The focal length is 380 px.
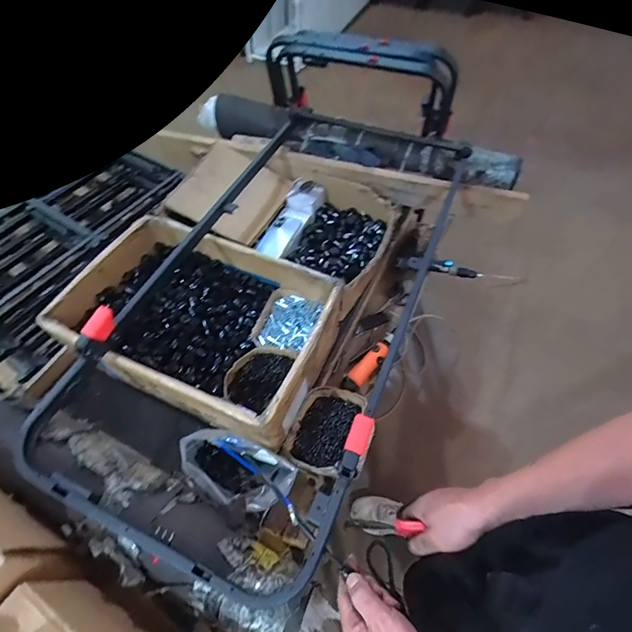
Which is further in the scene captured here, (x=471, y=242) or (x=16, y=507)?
(x=471, y=242)

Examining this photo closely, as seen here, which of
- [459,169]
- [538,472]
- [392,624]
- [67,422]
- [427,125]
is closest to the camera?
[392,624]

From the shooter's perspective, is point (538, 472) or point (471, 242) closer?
point (538, 472)

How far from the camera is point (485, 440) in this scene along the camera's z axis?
164.2 cm

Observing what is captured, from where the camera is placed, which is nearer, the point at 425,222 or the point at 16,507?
the point at 16,507

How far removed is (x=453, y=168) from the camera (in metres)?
1.013

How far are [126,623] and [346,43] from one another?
1326 mm

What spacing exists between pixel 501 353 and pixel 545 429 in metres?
0.374

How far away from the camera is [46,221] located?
1.673 m

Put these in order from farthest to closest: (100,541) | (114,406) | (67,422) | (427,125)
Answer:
1. (427,125)
2. (114,406)
3. (67,422)
4. (100,541)

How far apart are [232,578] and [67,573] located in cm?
23.6

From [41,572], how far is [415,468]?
1.362 meters

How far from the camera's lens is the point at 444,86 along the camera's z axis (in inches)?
40.58

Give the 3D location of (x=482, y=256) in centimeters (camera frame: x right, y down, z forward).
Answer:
(55.5, -19.7, 126.1)

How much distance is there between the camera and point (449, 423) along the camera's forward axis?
165.5cm

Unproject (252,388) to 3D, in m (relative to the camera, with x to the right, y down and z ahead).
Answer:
(-0.135, 0.153, 0.797)

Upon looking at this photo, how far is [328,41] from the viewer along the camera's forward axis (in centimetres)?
106.8

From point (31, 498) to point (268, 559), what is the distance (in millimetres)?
376

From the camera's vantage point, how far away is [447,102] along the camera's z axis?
1.093 metres

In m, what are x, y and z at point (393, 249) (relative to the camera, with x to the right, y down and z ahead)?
(0.224, -0.192, 1.097)

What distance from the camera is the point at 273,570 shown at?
51.8cm

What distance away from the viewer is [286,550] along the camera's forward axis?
2.280ft

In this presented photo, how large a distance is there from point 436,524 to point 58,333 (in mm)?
734
